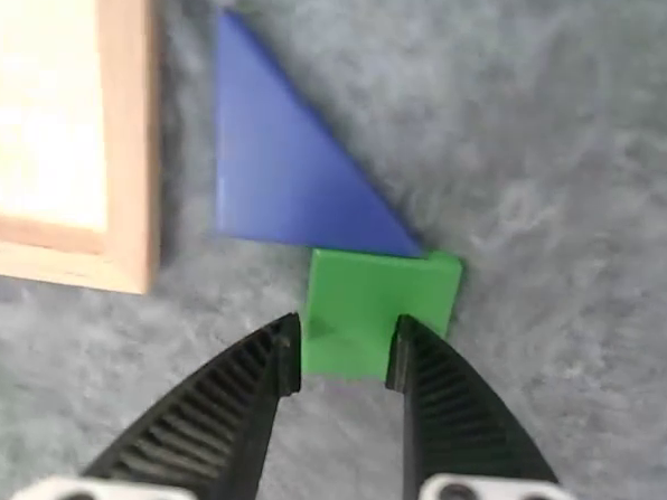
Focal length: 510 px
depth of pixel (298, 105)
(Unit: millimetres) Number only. 106
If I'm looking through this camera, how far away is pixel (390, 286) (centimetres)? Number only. 12.1
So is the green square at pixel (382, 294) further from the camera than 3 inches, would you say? yep
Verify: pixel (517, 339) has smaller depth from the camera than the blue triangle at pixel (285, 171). nope
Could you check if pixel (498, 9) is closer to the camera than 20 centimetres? yep
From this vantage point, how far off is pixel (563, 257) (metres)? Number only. 0.125
